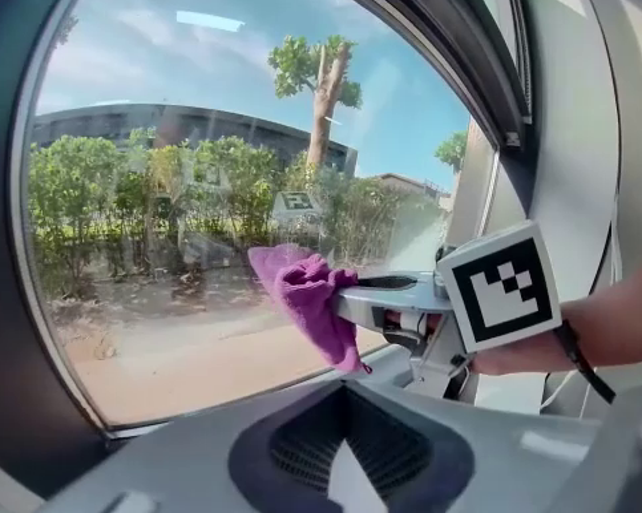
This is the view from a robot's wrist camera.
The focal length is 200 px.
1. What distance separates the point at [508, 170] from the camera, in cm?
43.6 centimeters.
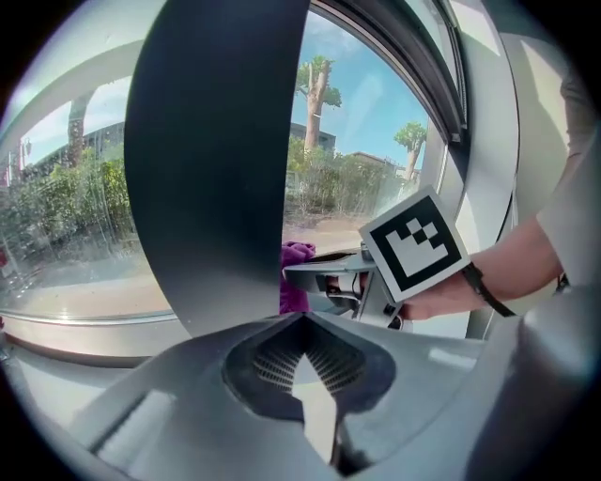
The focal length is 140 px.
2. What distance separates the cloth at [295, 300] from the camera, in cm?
19.9 centimeters.
